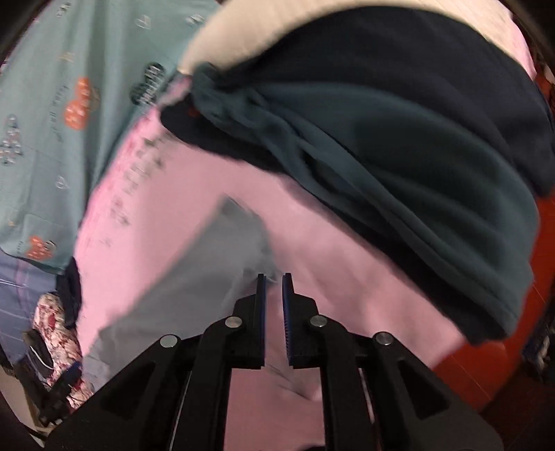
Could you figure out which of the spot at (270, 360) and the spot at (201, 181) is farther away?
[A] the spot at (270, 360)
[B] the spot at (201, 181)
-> B
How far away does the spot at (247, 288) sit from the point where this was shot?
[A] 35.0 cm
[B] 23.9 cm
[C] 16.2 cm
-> C
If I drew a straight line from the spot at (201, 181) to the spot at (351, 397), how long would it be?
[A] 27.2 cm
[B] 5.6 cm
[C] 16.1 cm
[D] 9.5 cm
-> A
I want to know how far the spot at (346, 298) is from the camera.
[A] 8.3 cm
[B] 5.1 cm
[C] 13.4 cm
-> C
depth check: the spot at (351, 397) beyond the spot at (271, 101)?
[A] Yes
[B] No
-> B
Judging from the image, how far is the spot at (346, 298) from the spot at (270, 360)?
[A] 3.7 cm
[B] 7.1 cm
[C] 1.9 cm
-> B
